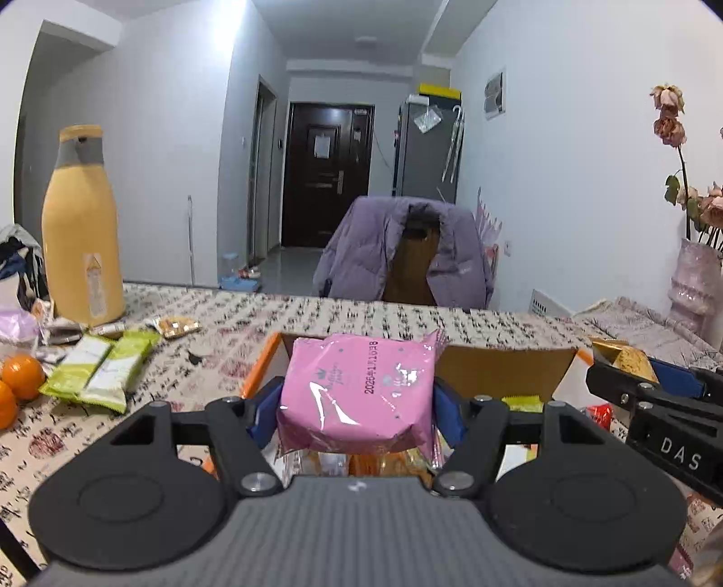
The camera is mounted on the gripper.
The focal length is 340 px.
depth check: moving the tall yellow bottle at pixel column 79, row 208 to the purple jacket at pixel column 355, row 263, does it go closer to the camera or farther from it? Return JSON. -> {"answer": "farther"}
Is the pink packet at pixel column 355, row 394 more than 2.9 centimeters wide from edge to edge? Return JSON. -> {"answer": true}
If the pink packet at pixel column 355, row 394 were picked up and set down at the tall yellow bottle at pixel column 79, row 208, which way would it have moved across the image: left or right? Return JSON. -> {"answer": "left"}
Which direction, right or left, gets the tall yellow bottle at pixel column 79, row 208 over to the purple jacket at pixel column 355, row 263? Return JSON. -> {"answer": "right"}
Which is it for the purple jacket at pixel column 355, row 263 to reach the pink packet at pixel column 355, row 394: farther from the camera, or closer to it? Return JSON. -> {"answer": "closer"}
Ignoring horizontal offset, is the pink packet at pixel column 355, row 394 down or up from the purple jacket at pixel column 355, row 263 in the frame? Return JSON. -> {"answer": "down"}
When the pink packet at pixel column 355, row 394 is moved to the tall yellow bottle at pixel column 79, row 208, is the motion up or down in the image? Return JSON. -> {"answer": "up"}
